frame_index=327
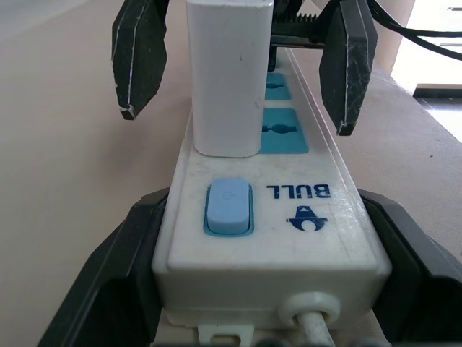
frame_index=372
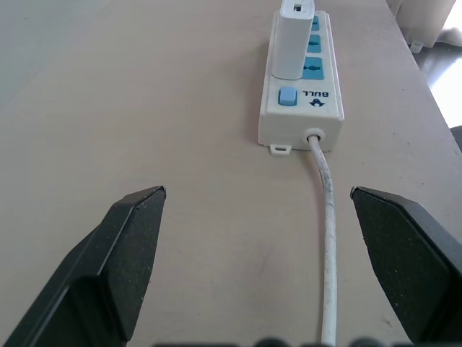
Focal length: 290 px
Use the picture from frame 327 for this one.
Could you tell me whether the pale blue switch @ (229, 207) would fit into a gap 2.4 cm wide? yes
